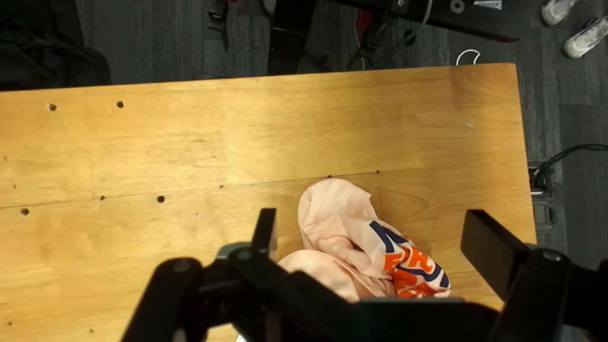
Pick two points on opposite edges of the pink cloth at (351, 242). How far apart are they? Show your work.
Actual span ≈ 20.1 cm
Endpoints: (298, 215), (449, 291)
Span in pixels = √((449 - 298)² + (291 - 215)²) = 169 px
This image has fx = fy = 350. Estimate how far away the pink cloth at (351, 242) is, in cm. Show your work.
Distance from the camera = focal length × actual span / span in pixels = 350 × 20.1 / 169 = 41.6 cm
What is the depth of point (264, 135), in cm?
46.9
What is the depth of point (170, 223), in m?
0.45
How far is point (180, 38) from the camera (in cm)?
136.6
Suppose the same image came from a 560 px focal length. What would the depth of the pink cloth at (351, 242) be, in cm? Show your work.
Distance from the camera = focal length × actual span / span in pixels = 560 × 20.1 / 169 = 66.6 cm
